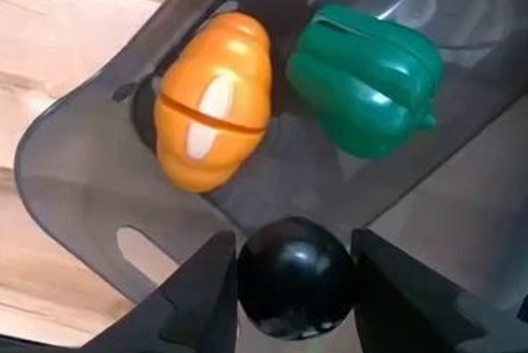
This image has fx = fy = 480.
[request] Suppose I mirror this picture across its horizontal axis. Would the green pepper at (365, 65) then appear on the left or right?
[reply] Right
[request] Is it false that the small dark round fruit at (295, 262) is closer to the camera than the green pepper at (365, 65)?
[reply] No
